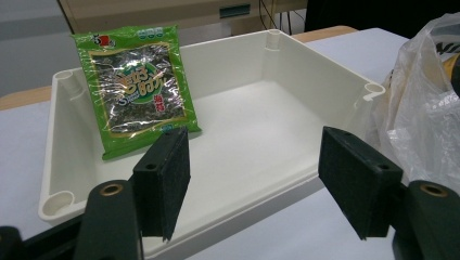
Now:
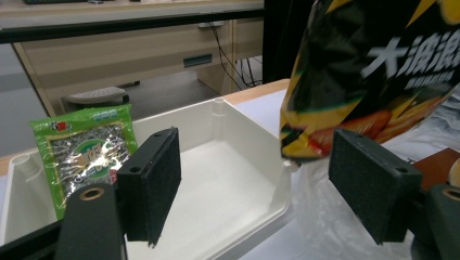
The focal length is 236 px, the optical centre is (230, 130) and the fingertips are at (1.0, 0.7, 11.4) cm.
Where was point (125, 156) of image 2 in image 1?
[171, 83]
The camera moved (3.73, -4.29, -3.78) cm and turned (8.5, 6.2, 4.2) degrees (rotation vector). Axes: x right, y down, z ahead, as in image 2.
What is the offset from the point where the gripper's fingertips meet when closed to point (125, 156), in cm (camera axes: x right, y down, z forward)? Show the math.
Same point in image 1: (171, 83)
Lens distortion: small
With the camera's turn undone = (171, 83) rotated by (-8.5, -6.2, -4.2) degrees = (142, 123)
Disparity in y = 123 − 156 = -33 px
Pixels from centre = 123 − 130 = -7 px
Depth = (focal length × move down − pixels from centre × move ahead) / disparity = (236 × (-4.29) − (-7) × (-3.78)) / (-33) = (-1012.44 − 26.46) / (-33) = -1038.9 / (-33) = 31.5 cm
Right of the camera ≈ -14.1 cm
Down from the camera ≈ 3.6 cm
Offset = (right, down, depth) − fingertips = (-14.1, 3.6, 31.5) − (1.0, 0.7, 11.4) = (-15.1, 2.9, 20.1) cm
Between the fingers? no
